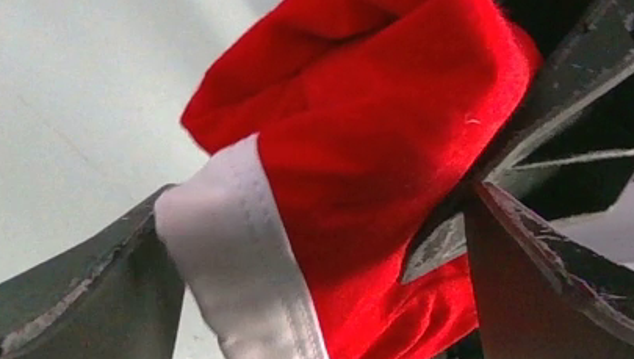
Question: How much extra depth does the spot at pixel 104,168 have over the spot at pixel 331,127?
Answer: 25.8 centimetres.

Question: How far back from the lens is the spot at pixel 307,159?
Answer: 11.6 centimetres.

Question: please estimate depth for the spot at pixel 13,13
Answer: 34.3 centimetres.

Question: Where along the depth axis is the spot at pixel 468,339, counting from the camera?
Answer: 67.3 centimetres.

